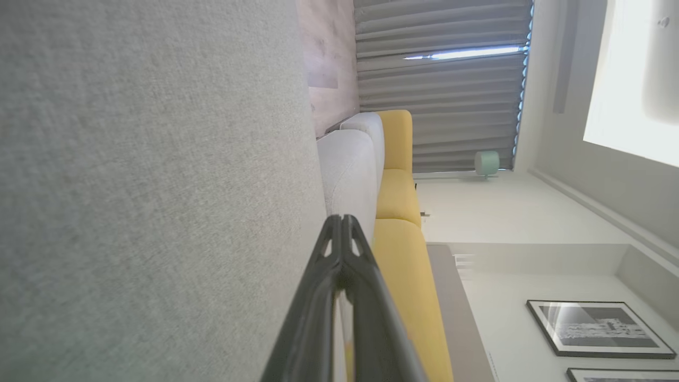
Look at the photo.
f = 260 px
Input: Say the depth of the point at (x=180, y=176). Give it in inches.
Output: 5.2 inches
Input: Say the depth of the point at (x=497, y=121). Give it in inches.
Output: 129.7 inches
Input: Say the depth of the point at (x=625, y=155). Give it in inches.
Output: 79.1 inches
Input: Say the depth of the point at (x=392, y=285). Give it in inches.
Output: 44.9 inches
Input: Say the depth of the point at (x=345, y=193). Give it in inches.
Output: 28.4 inches
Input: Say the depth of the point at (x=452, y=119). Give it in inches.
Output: 133.0 inches
